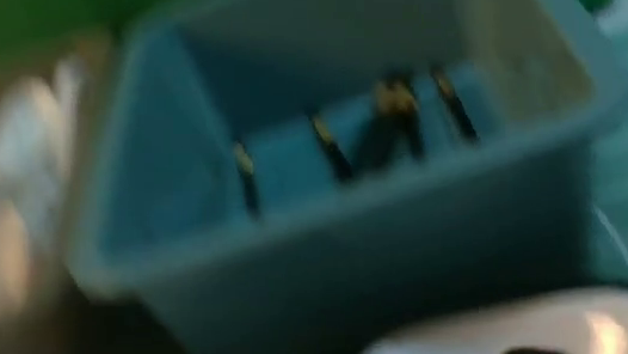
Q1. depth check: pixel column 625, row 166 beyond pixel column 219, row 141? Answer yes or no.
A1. no

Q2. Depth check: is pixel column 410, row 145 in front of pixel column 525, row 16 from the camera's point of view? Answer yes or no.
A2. no

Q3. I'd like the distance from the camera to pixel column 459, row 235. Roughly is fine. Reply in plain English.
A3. That's 18 inches.

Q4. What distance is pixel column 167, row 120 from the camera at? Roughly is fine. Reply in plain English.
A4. It's 23 inches away.

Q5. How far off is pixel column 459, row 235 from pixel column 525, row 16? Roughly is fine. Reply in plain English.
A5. Somewhere around 5 inches.

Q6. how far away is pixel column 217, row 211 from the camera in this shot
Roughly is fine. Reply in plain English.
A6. It's 23 inches away.

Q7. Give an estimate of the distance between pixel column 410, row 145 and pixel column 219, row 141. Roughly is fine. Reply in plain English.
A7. My estimate is 5 inches.

